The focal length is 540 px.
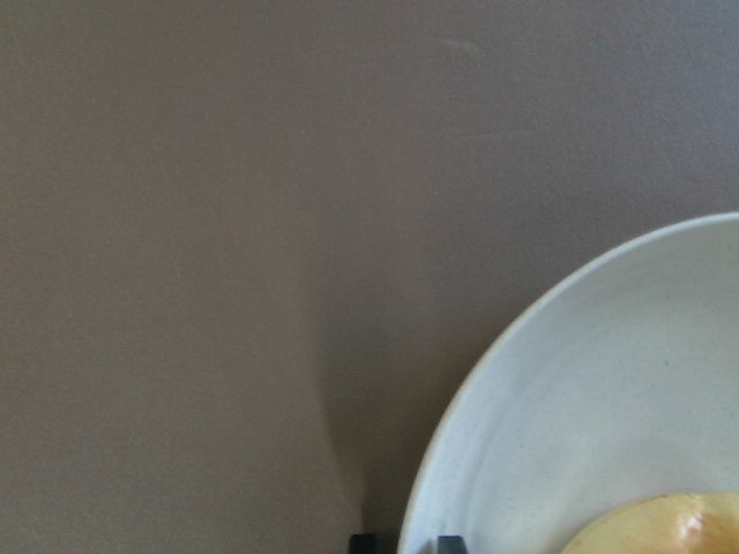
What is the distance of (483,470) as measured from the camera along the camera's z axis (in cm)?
15.4

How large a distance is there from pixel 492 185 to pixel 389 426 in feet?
0.255

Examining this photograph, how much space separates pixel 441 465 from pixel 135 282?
0.099 meters

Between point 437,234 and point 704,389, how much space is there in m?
0.095

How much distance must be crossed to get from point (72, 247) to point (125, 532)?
8.1cm

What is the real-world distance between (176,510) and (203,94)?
118 mm

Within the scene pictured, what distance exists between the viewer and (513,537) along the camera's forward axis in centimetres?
15.7

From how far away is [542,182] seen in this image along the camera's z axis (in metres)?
0.162

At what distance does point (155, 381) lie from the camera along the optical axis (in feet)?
0.495

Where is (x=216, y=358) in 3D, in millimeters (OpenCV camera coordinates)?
(-44, 22, 153)

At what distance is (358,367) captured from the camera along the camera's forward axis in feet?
0.514

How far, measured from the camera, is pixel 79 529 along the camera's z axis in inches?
5.87

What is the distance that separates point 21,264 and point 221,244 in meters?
0.054

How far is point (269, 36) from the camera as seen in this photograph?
0.153m

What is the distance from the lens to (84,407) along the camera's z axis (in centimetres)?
14.9

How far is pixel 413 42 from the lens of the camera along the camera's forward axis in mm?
157

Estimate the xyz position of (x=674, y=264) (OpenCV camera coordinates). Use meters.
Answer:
(0.087, -0.004, 0.152)

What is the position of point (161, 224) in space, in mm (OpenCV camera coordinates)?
(-59, -16, 151)
